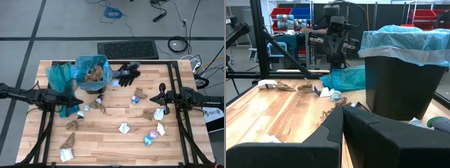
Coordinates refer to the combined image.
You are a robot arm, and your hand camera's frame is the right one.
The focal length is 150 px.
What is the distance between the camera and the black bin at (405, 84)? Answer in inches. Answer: Measured from the camera, the black bin at (405, 84) is 15.6 in away.
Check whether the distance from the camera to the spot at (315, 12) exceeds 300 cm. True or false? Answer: True.
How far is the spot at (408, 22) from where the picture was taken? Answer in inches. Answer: The spot at (408, 22) is at a depth of 185.0 in.
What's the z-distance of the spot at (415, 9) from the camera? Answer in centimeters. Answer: Relative to the camera, the spot at (415, 9) sits at a depth of 452.6 cm.
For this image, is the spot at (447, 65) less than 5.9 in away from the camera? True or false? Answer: False.
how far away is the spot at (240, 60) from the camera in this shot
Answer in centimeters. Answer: The estimated depth of the spot at (240, 60) from the camera is 397.0 cm.
